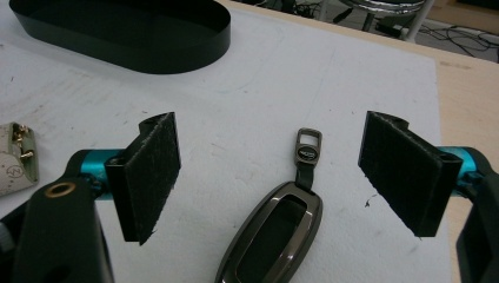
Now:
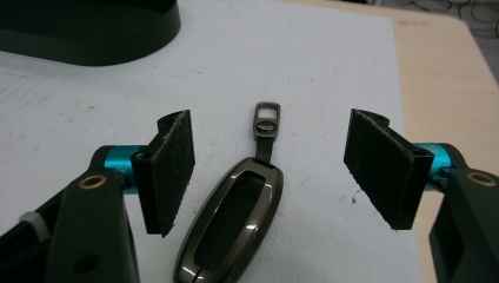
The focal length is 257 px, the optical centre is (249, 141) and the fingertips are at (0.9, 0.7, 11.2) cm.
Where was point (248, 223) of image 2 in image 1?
[289, 246]
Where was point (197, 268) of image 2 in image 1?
out of view
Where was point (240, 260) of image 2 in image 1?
[279, 280]
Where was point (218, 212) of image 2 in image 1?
[260, 231]
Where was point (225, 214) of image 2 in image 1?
[266, 233]
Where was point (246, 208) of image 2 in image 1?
[286, 231]
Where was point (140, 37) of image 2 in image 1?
[194, 52]
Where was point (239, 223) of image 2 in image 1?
[280, 245]
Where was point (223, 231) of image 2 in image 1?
[264, 250]
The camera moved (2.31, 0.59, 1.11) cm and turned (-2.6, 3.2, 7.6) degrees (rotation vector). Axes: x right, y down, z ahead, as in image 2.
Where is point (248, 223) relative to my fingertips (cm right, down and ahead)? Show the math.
Same point in image 1: (289, 246)
Lens distortion: small
Corrected for the turn = (289, 246) rotated by (2.6, -3.2, -7.6) degrees = (286, 227)
Disparity in x = 286 − 248 = 38 px
Pixels from centre = 286 − 249 = 37 px
Depth = (focal length × move right − pixels from centre × move ahead) / disparity = (257 × 2.31 − 37 × 1.11) / 38 = (593.67 − 41.07) / 38 = 552.6 / 38 = 14.5 cm
Right of the camera = (x − centre x) × depth / focal length = (248 − 249) × 14.5 / 257 = -0.1 cm
Down from the camera = (y − centre y) × depth / focal length = (223 − 141) × 14.5 / 257 = 4.6 cm
From the fingertips = (right, down, depth) − fingertips = (-0.1, 4.6, 14.5) − (0.9, 0.7, 11.2) = (-1.0, 3.9, 3.3) cm
Between the fingers? no
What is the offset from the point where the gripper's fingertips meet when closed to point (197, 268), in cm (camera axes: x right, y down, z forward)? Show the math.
Same point in image 1: out of view, so can't triangulate
Estimated depth ≈ 13.2 cm
Right of the camera = (x − centre x) × depth / focal length = (197 − 249) × 13.2 / 257 = -2.7 cm
Down from the camera = (y − centre y) × depth / focal length = (268 − 141) × 13.2 / 257 = 6.5 cm
From the fingertips = (right, down, depth) − fingertips = (-2.7, 6.5, 13.2) − (0.9, 0.7, 11.2) = (-3.6, 5.8, 2.0) cm
Between the fingers? no
